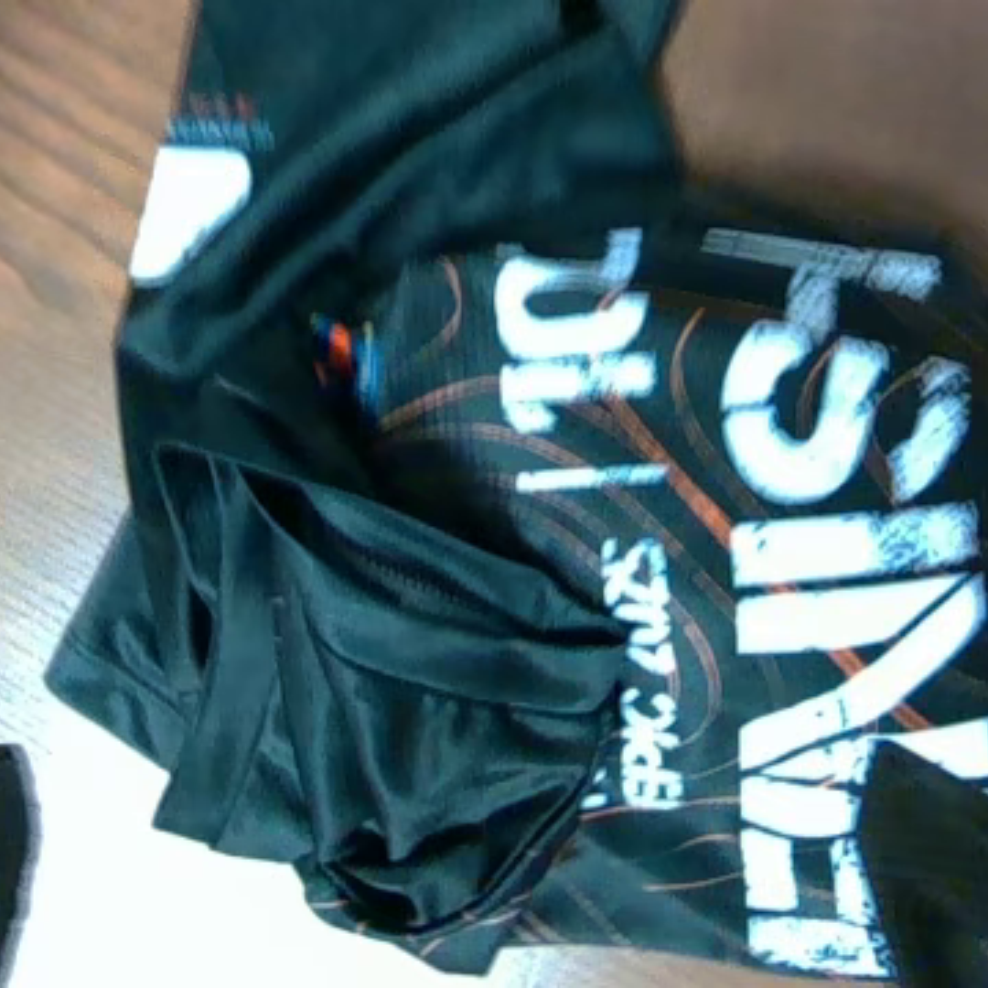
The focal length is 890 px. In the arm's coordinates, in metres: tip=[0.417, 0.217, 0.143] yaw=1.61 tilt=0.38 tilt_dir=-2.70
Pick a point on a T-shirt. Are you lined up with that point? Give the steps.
T-shirt: at (563, 561)
Spot straight below the gripper: (507, 619)
Offset right in the picture ≈ 0.012 m
Offset up in the picture ≈ 0.014 m
Picture right, in the arm's axes = (cos(yaw), sin(yaw)) = (cos(1.61), sin(1.61)) = (-0.039, 0.999)
Picture up, in the arm's axes = (-sin(yaw), cos(yaw)) = (-0.999, -0.039)
Move = offset right * picture right + offset up * picture up = 0.012 * (-0.039, 0.999) + 0.014 * (-0.999, -0.039) = (-0.014, 0.011) m
Target = tip + move = (0.417, 0.217) + (-0.014, 0.011) = (0.403, 0.228) m
Length of the move = sqrt((-0.014)^2 + 0.011^2) = 0.018 m
Lined up (within 0.02 m)? 0.018 < 0.02, so yes
